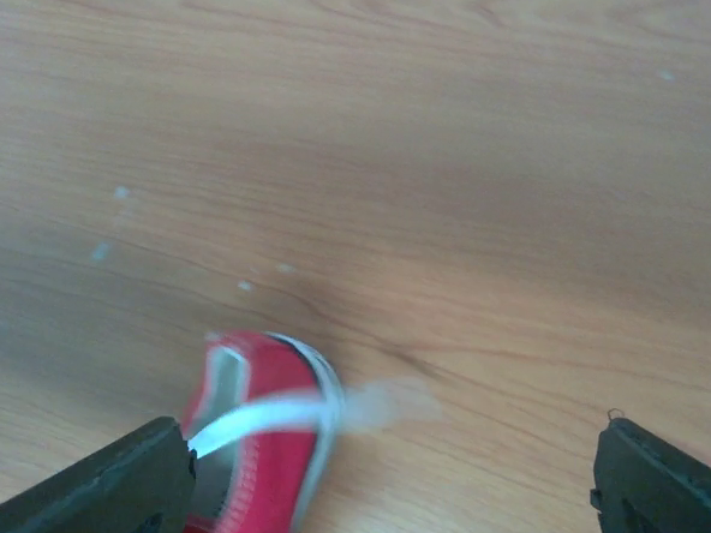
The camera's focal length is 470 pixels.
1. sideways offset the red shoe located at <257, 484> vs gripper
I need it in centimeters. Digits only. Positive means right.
-4.9
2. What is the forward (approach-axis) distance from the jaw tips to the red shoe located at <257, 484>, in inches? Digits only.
2.0
